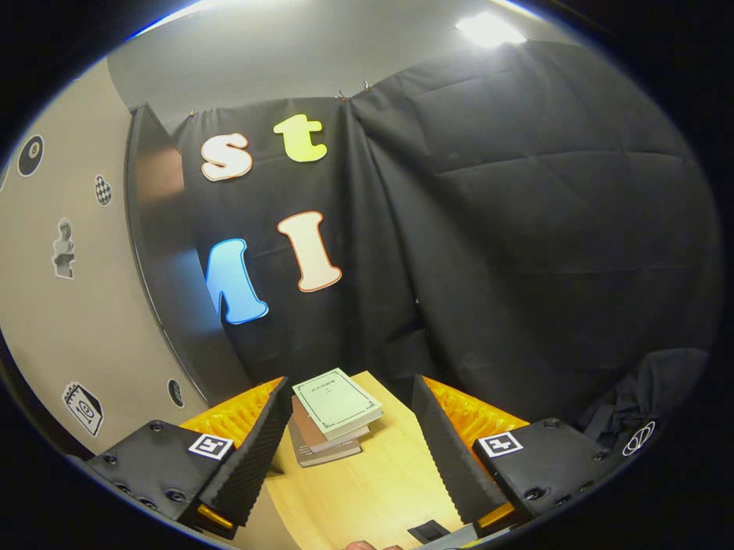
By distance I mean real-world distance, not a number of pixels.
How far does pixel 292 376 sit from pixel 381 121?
21.62 inches

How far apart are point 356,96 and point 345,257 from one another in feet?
1.32

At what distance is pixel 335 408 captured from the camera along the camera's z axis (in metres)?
0.25

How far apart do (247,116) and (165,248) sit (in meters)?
0.39

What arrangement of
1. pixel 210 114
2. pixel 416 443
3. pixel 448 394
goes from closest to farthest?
pixel 448 394, pixel 416 443, pixel 210 114

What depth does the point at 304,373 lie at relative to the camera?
401 mm

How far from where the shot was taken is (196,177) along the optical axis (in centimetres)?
30.7

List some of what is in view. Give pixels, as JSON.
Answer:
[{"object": "wooden table", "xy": [366, 484]}, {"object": "pale sticker-covered door panel", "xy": [60, 322]}]

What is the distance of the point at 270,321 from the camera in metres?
0.37

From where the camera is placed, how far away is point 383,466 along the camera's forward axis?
0.659ft

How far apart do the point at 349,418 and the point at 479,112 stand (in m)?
0.49

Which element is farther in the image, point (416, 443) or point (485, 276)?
point (485, 276)

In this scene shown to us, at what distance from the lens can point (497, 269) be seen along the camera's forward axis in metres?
0.31

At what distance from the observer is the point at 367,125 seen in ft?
1.32

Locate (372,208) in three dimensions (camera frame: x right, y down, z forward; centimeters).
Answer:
(1.1, -13.2, 42.2)

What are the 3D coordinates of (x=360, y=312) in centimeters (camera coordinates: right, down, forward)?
(-1.1, 7.8, 44.5)

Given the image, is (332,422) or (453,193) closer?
(332,422)

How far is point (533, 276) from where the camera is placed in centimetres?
27.4
